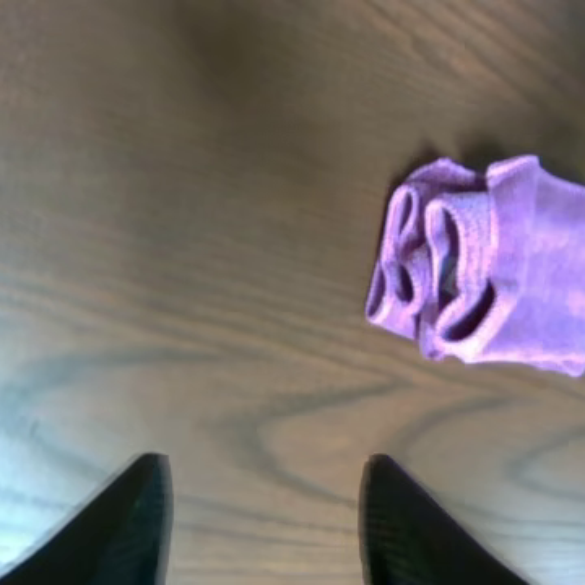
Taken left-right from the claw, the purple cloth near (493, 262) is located 0.12 m to the right.
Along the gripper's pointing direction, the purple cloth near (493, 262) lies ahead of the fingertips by 0.19 m.
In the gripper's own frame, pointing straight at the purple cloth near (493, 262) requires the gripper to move down.
